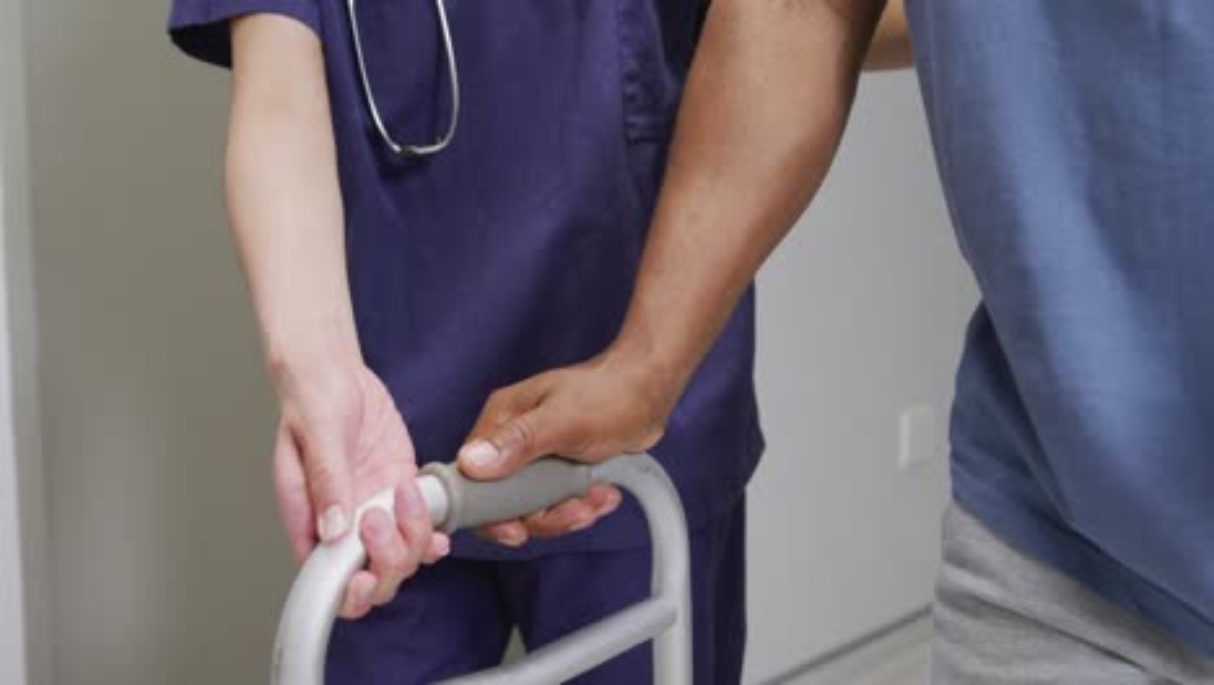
The gray foam handle grip near (507,491) and the surface at (369,131) are 42 cm apart.
The surface at (1002,94) and the surface at (1155,146) are 10 cm apart.
The distance from the camera to the surface at (1155,146) is 123 cm.
Checking the surface at (369,131) against the surface at (1002,94), the farther from the camera turns out to be the surface at (369,131).
The gray foam handle grip has a depth from the camera of 143 cm.
